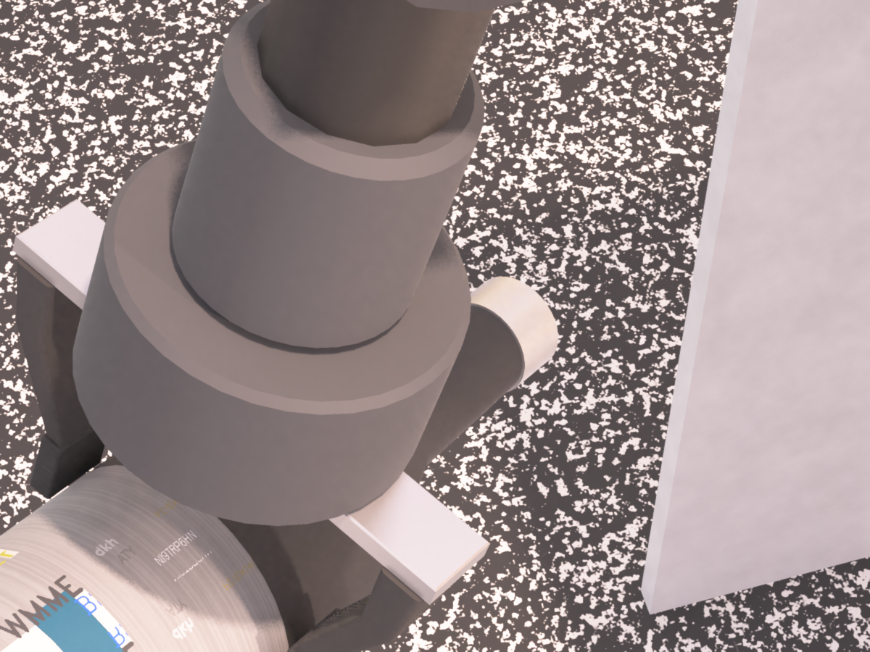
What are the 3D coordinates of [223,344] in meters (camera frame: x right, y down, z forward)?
(-0.044, 0.004, 0.482)

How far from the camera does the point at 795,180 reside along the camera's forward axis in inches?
49.11

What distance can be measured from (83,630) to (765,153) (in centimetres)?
74.6

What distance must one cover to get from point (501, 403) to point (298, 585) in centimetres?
119.3

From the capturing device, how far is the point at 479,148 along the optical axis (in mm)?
1894

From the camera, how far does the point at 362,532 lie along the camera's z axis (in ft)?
1.694

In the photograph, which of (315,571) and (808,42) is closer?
(315,571)

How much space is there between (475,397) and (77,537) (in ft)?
0.472

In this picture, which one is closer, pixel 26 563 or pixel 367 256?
pixel 367 256

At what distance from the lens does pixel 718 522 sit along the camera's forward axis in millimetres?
1573

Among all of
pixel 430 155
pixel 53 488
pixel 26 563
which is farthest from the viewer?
pixel 53 488

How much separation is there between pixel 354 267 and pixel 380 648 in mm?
1211

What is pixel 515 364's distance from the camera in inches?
26.40

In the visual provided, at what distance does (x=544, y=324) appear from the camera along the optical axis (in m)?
0.679

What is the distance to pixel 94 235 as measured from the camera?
551 mm

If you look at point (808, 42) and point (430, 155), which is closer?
point (430, 155)

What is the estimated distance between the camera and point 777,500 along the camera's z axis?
5.153 ft

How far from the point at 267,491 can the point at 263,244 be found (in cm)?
6.1

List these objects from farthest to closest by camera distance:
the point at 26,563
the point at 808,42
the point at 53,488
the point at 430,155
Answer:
the point at 808,42, the point at 53,488, the point at 26,563, the point at 430,155

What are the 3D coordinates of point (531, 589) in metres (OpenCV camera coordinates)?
(0.069, 0.190, 1.679)

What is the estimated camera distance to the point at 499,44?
1.953 m

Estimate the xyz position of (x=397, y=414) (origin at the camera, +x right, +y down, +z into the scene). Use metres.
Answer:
(-0.008, 0.019, 0.492)

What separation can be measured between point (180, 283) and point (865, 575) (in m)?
1.264
